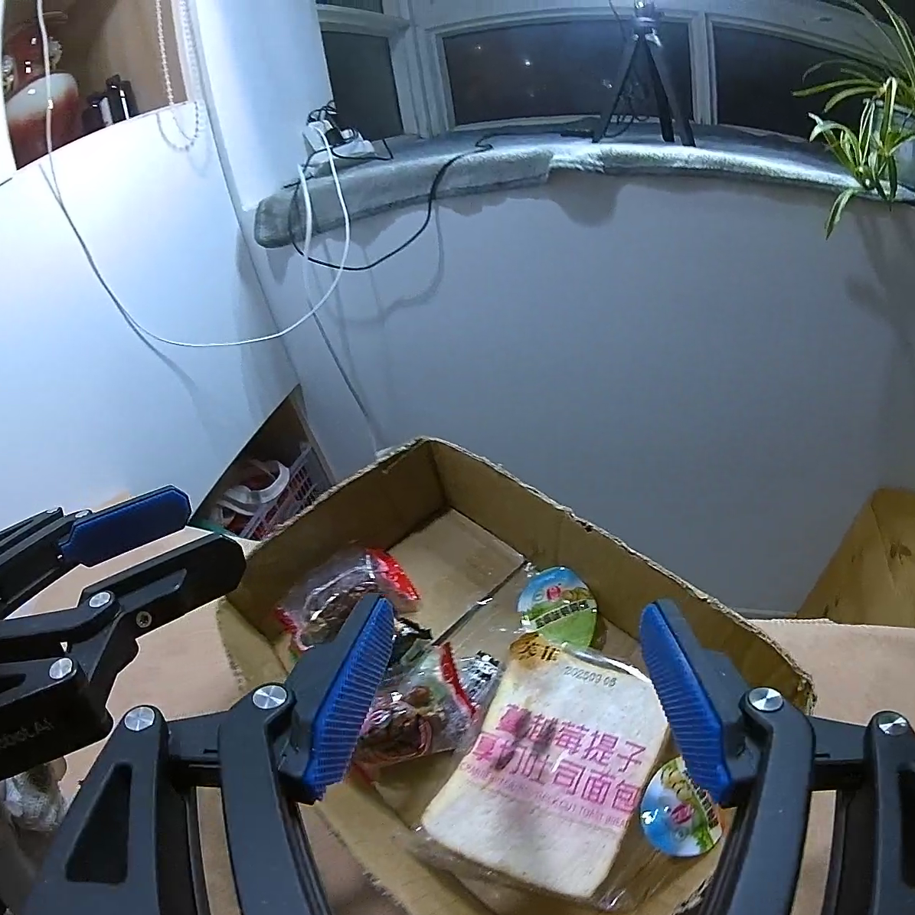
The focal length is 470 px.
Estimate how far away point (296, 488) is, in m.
0.811
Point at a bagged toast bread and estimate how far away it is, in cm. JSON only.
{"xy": [557, 774], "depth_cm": 16.3}
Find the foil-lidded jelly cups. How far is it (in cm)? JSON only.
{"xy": [560, 609], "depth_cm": 23.6}
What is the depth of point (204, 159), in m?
0.427
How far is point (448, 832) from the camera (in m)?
0.152
